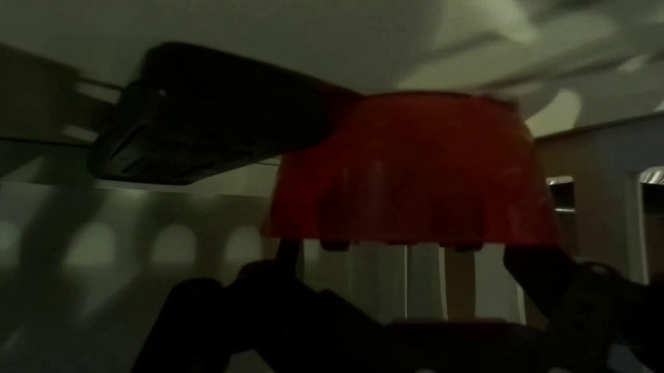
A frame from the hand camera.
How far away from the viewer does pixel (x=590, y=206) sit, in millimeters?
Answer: 164 millimeters
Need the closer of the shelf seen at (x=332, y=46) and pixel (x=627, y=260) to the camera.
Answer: the shelf seen at (x=332, y=46)
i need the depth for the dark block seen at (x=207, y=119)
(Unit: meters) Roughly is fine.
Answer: 0.10 meters
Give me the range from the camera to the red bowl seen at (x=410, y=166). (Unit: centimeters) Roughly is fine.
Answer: 11 centimeters
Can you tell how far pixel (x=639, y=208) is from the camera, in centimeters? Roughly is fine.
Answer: 15 centimeters
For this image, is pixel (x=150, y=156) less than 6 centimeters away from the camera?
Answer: no
